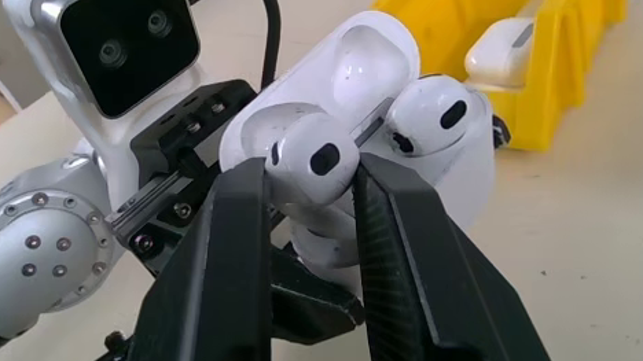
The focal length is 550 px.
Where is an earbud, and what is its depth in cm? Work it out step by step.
Pixel: (315, 154)
Edges: (313, 114), (313, 205)
Span in pixels = 205 - 114 = 91 px
Real span ≈ 1.7 cm
Distance from the camera = focal length × real span / span in pixels = 550 × 1.7 / 91 = 10.3 cm
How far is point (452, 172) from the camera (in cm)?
12.4
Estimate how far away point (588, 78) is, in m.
0.353
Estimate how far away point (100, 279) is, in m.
0.258
